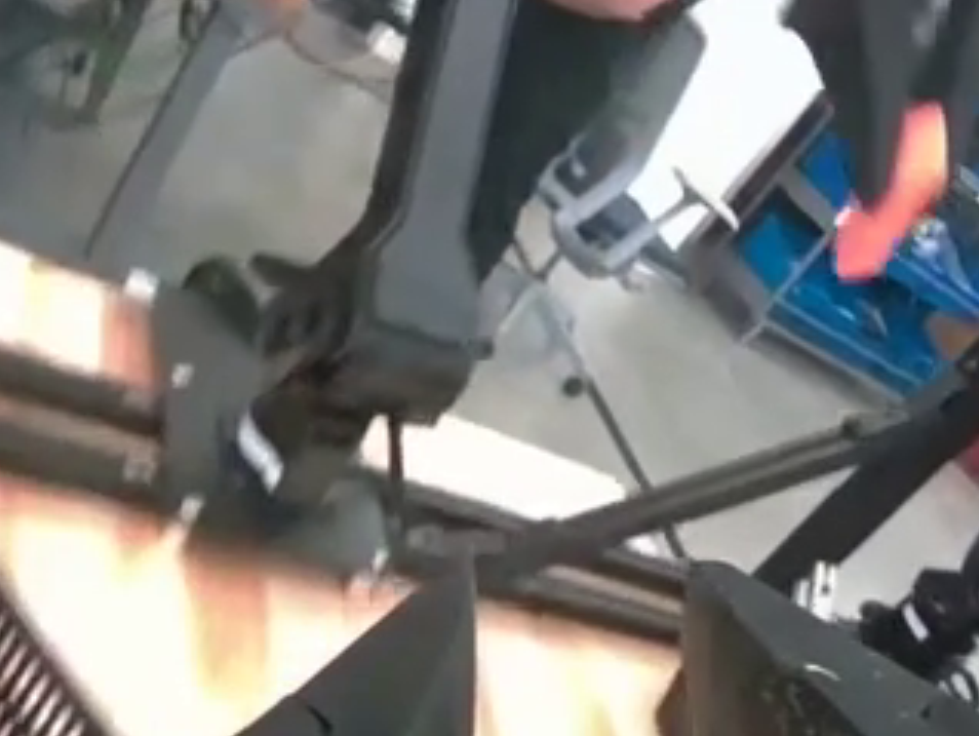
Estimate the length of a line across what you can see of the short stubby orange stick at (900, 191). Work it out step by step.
True span ≈ 5.0 cm
Endpoints: (847, 278), (944, 121)
Span in the image = √((944 - 847)² + (278 - 121)²) = 185 px
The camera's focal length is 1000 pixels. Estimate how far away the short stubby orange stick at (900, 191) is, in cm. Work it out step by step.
Distance = focal length × true span / span in the image = 1000 × 5.0 / 185 = 27.0 cm
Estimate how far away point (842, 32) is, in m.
0.292
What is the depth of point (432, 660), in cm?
8.0
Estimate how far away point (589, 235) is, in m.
3.007
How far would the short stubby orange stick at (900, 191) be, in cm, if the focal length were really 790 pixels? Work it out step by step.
Distance = focal length × true span / span in the image = 790 × 5.0 / 185 = 21.4 cm
